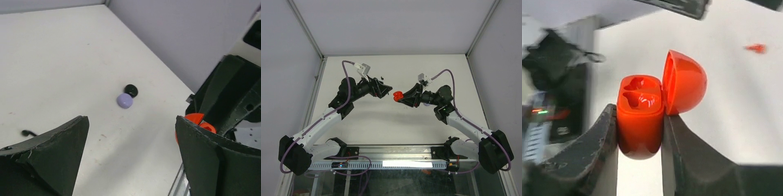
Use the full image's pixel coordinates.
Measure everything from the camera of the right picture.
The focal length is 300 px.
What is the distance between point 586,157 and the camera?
3.26 inches

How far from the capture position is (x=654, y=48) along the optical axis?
0.612 m

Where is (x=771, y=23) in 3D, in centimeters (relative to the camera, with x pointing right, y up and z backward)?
(22.9, 14.5, -56.3)

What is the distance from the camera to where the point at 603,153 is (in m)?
0.087

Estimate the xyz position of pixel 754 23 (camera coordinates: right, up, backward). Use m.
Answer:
(0.202, 0.147, -0.577)

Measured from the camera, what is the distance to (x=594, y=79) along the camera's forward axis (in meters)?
0.599

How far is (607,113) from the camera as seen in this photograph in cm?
12.7

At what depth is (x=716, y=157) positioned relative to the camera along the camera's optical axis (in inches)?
3.33

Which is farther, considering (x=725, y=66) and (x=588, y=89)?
(x=588, y=89)

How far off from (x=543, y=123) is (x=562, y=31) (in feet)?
1.053

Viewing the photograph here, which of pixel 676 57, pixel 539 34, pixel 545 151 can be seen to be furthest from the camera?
pixel 545 151

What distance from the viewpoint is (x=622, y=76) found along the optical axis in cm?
58.0

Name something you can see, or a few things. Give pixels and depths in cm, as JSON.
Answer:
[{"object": "red charging case", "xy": [641, 115], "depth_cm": 11.9}]

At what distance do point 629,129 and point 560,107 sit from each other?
46.2 cm

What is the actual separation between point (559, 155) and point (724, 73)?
1.492 feet

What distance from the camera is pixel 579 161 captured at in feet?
0.258

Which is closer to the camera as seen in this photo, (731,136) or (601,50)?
(731,136)

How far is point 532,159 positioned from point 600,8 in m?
0.447
